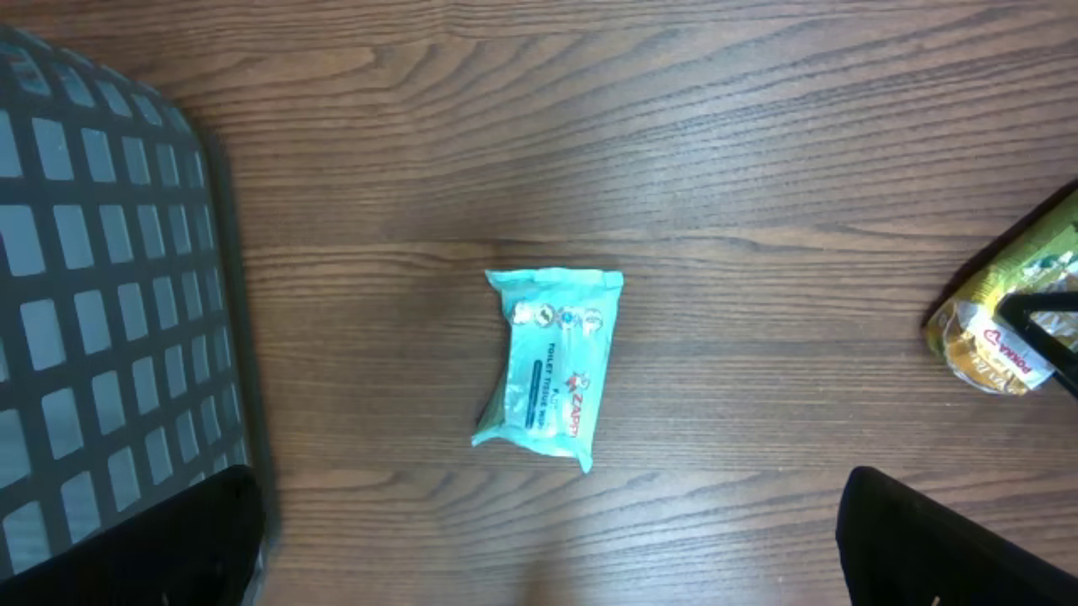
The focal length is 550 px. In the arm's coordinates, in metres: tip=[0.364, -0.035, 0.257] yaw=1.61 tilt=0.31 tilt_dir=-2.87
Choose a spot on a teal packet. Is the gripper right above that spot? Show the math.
Teal packet: at (560, 302)
Going straight down, the gripper lands at: (570, 295)
Offset right in the picture ≈ -0.006 m
Offset up in the picture ≈ -0.004 m
Picture right, in the arm's axes = (cos(yaw), sin(yaw)) = (cos(1.61), sin(1.61)) = (-0.039, 0.999)
Picture up, in the arm's axes = (-sin(yaw), cos(yaw)) = (-0.999, -0.039)
Move = offset right × picture right + offset up × picture up = -0.006 × (-0.039, 0.999) + (-0.004) × (-0.999, -0.039) = (0.004, -0.006) m
New position = tip + move = (0.364, -0.035) + (0.004, -0.006) = (0.368, -0.041) m
Distance to move = √(0.004² + (-0.006)²) = 0.007 m
Lined up (within 0.02 m)? 0.007 < 0.02, so yes
